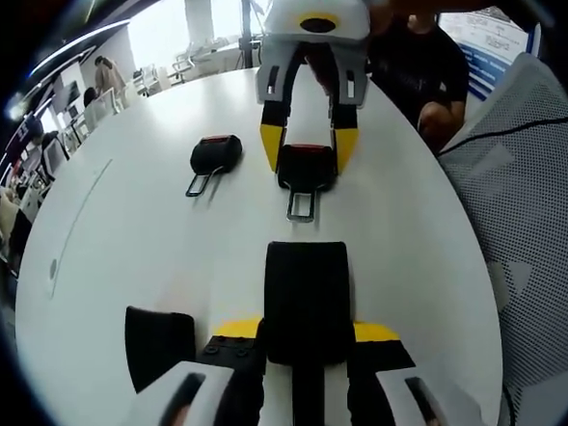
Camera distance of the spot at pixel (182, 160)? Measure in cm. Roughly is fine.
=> Depth: 22 cm.
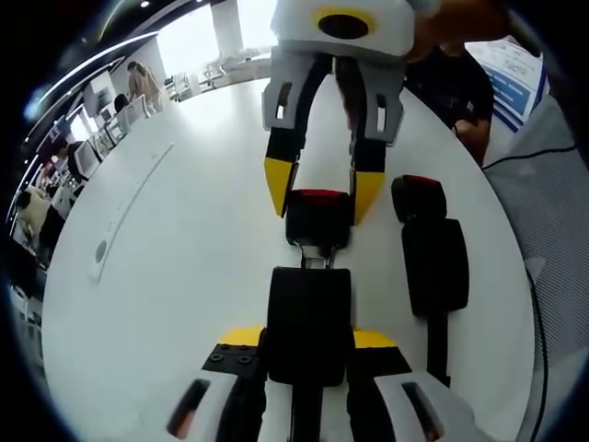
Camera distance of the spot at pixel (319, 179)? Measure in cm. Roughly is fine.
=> Depth: 19 cm.
